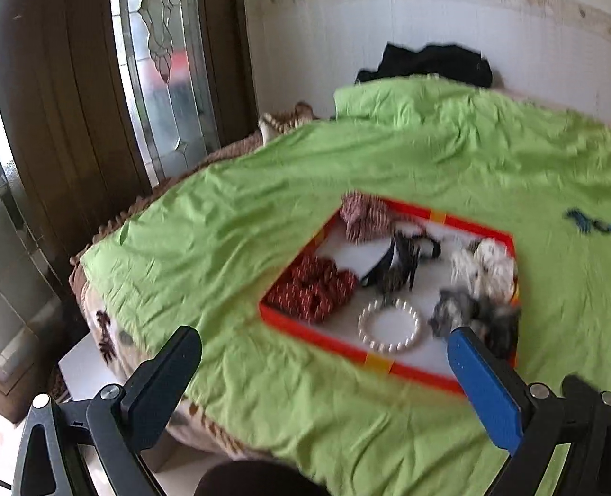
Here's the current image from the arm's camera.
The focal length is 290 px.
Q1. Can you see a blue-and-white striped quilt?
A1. No

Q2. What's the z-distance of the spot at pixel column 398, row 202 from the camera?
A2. Roughly 0.436 m

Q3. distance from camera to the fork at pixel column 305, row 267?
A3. Not in view

